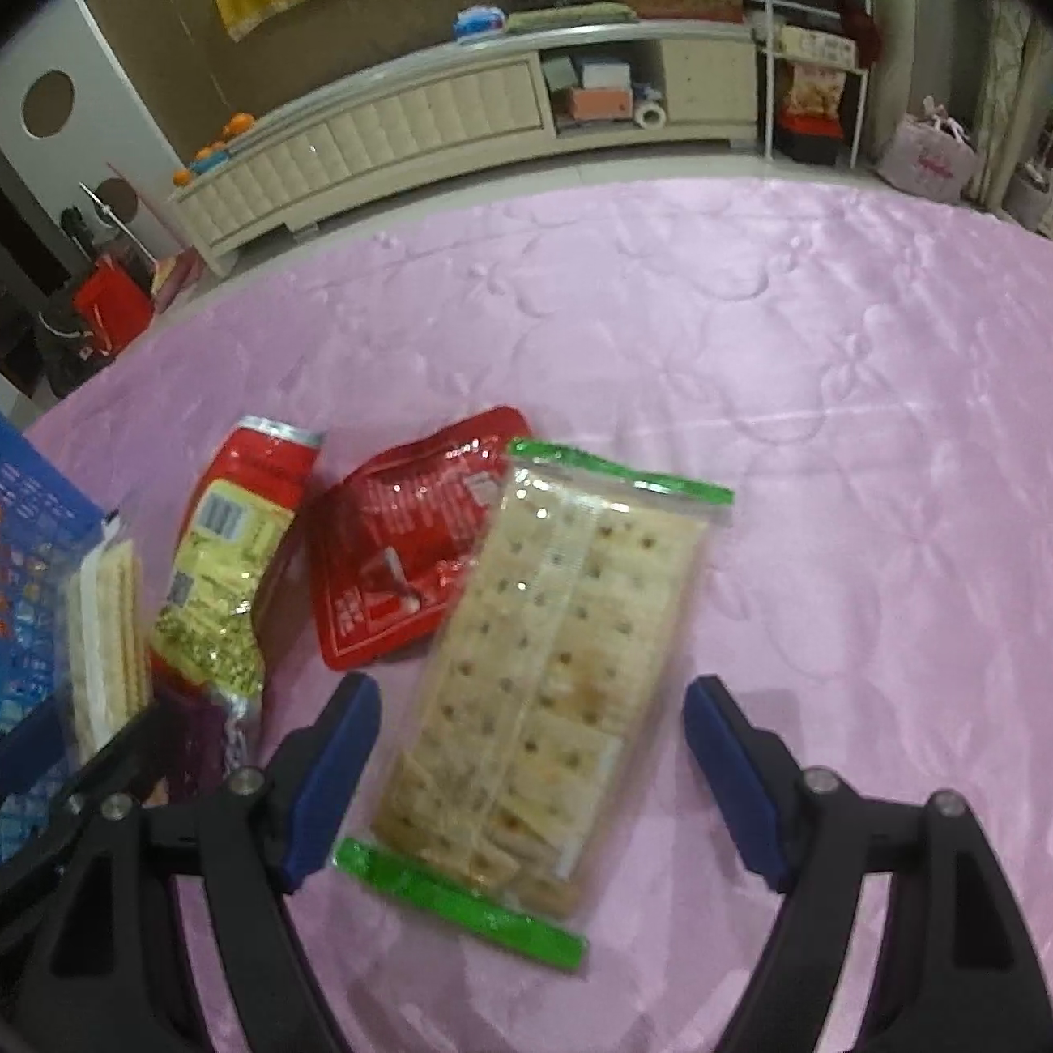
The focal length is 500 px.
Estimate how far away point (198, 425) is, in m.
0.20
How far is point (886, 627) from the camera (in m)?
0.11
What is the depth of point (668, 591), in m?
0.12
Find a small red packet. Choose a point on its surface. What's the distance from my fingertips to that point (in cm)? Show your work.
Where the fingertips would meet: pixel (535, 685), depth ≈ 12.9 cm
Small red packet: pixel (396, 531), depth ≈ 14.0 cm
Forward = object depth − fingertip depth = 14.0 − 12.9 = 1.1 cm
Right of the fingertips ≈ -4.0 cm
Down from the fingertips ≈ -4.2 cm
Total distance = √(forward² + right² + down²) = √(1.1² + (-4.0)² + (-4.2)²) = 5.9 cm
